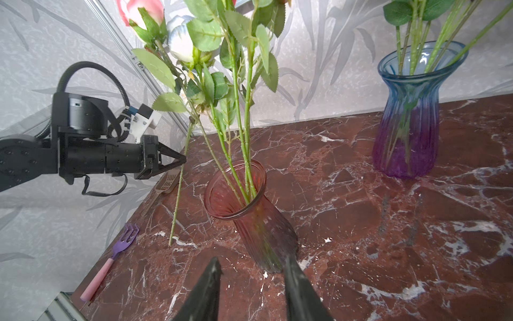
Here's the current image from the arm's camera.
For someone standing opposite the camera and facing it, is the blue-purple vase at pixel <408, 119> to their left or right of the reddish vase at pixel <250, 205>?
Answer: left
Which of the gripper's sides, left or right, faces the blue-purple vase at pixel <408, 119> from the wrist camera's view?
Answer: right
